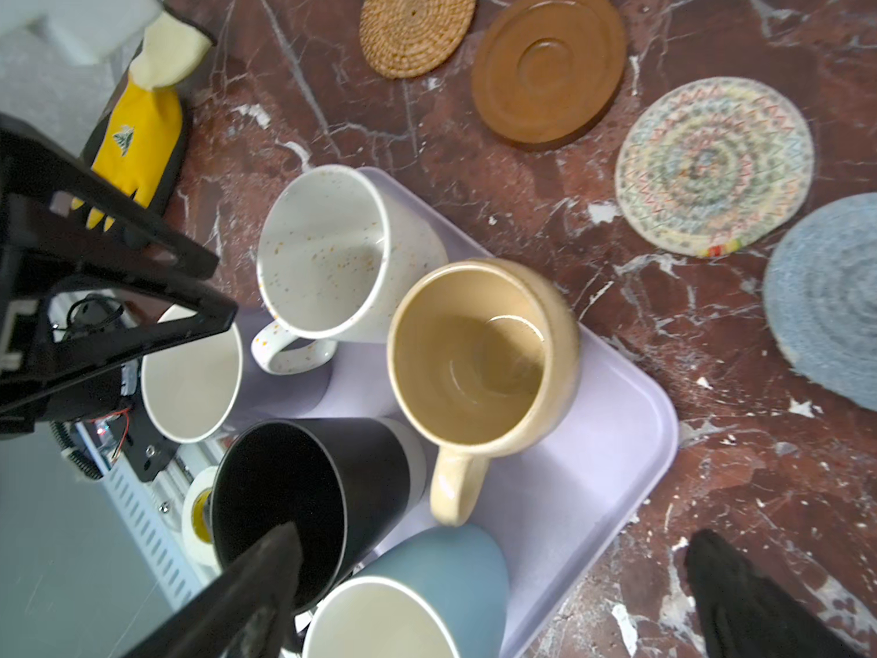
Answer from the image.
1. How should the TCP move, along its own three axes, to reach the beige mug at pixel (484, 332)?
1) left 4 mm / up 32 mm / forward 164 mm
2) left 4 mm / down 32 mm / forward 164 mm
2
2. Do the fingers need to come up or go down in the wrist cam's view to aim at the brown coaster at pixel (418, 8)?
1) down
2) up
2
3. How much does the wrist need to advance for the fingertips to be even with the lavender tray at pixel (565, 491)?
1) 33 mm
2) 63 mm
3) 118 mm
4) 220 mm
3
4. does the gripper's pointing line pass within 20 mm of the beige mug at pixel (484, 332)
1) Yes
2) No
2
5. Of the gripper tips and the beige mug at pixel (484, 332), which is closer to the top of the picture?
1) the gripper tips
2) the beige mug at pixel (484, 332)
2
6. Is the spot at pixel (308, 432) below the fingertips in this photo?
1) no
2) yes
1
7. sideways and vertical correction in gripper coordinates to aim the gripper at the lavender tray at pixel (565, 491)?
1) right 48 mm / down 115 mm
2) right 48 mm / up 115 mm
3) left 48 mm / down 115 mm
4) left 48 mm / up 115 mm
1
